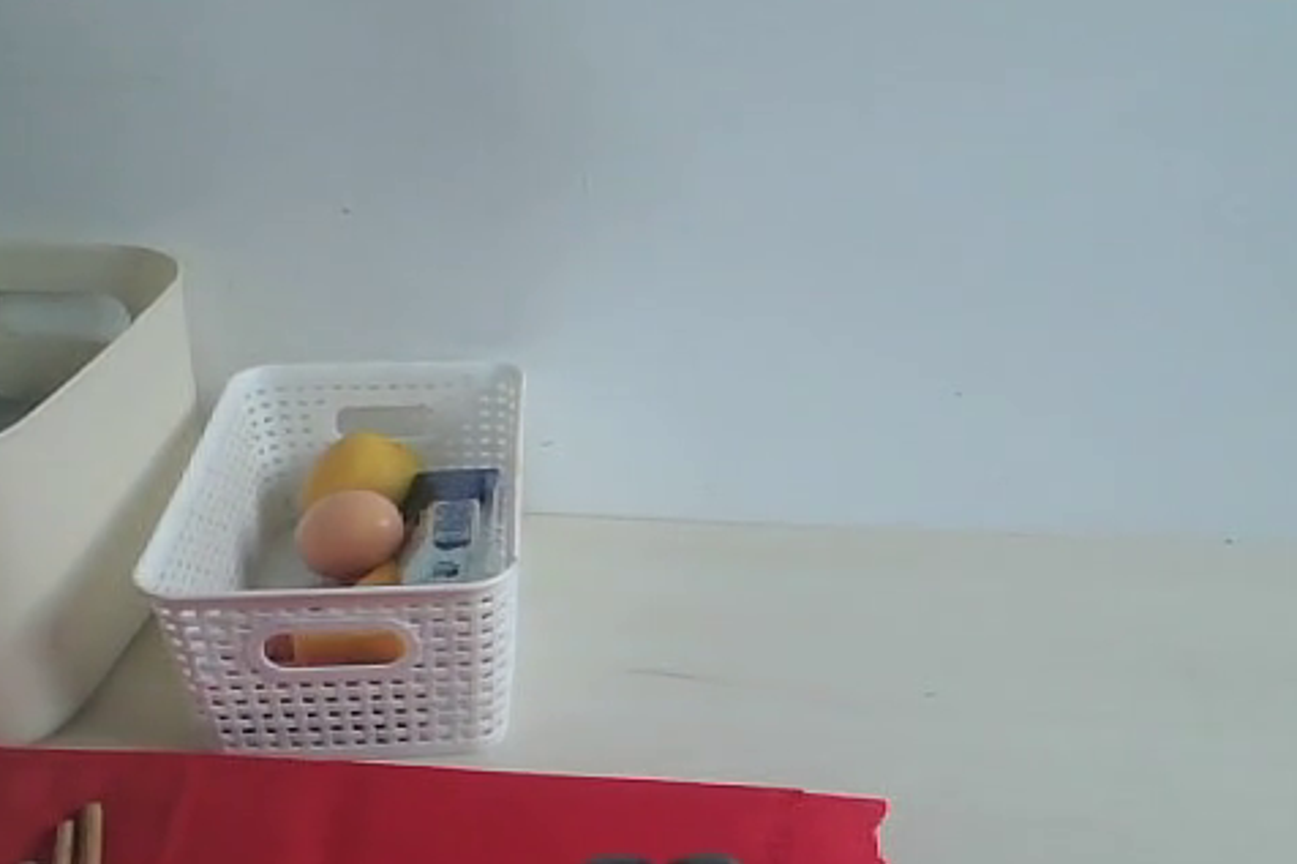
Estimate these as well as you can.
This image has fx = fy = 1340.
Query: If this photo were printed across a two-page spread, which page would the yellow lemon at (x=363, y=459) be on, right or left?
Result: left
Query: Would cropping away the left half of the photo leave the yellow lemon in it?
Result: no
